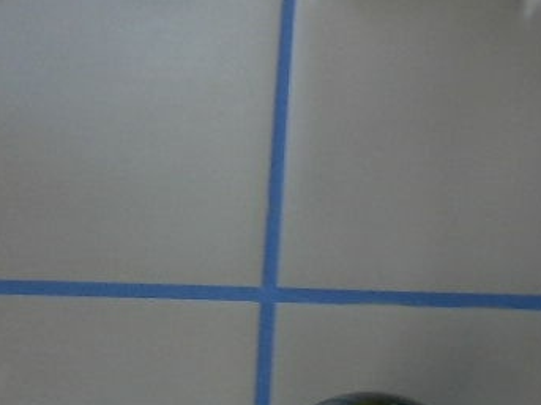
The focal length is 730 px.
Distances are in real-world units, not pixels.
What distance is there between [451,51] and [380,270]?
17.1cm

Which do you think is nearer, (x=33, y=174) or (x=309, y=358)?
(x=309, y=358)

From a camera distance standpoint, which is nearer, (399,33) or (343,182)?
(343,182)

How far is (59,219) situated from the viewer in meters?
0.489

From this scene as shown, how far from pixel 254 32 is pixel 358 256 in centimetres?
18.2

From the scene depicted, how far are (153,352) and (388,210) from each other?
0.175m

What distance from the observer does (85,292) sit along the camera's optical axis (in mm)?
470

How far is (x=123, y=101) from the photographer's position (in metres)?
0.519

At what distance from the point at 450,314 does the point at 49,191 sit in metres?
0.274

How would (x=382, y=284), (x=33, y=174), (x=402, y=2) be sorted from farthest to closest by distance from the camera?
(x=402, y=2) > (x=33, y=174) > (x=382, y=284)

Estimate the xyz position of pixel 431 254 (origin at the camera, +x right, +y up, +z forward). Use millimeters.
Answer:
(104, -33, 464)

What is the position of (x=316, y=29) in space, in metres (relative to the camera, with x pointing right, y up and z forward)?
(0.033, 0.124, 0.531)

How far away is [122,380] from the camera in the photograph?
448 millimetres

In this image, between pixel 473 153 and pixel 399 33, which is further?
pixel 399 33

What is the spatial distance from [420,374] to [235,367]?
0.371 ft

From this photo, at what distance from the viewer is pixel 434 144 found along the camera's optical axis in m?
0.493

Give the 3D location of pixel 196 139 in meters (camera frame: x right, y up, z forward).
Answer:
(-0.050, 0.042, 0.505)

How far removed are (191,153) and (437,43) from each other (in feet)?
0.625

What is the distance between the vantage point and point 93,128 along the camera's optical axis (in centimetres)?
51.3

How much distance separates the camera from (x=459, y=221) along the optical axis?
1.545ft

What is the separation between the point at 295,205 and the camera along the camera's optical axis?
1.584 ft

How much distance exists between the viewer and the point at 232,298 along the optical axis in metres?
0.462

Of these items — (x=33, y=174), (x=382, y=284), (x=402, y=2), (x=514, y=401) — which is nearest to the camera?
(x=514, y=401)
